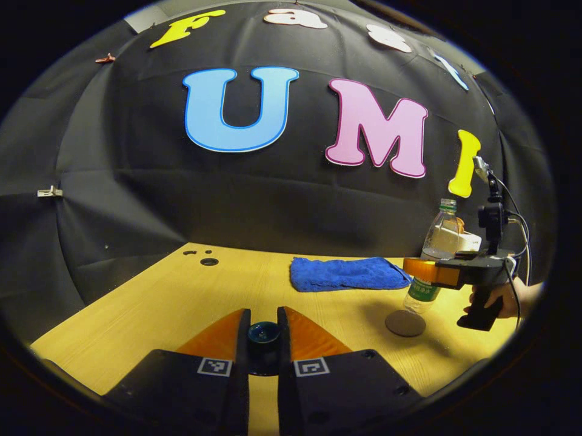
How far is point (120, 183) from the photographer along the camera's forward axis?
0.462 meters

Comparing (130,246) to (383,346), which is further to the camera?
(130,246)

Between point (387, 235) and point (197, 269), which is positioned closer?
point (197, 269)

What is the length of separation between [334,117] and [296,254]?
1.617ft

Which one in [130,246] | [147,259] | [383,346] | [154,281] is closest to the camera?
[383,346]

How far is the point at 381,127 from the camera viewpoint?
46.3cm

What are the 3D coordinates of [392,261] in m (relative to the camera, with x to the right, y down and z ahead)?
(0.368, 0.169, 0.611)

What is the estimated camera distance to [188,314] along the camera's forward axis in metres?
0.275

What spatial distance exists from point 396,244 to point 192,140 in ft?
2.482

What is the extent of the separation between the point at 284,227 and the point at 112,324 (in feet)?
1.727

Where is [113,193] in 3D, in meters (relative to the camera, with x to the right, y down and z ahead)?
(-0.593, -0.103, 0.446)

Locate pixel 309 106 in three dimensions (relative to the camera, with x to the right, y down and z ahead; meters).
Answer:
(0.063, -0.341, 0.443)

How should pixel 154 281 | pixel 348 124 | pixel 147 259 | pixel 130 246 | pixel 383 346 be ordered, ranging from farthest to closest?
pixel 147 259 → pixel 130 246 → pixel 348 124 → pixel 154 281 → pixel 383 346

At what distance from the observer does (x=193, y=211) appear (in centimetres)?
55.2

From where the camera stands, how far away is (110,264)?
17.52 inches

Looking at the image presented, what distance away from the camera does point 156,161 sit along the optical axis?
0.466 m

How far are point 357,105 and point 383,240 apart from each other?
18.98 inches

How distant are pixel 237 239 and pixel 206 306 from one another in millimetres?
314

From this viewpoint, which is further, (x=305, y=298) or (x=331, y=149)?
(x=331, y=149)

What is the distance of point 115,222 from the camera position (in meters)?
0.462

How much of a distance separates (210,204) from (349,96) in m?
0.554

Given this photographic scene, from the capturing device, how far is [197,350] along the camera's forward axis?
0.064m

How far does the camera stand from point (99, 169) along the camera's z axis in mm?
387
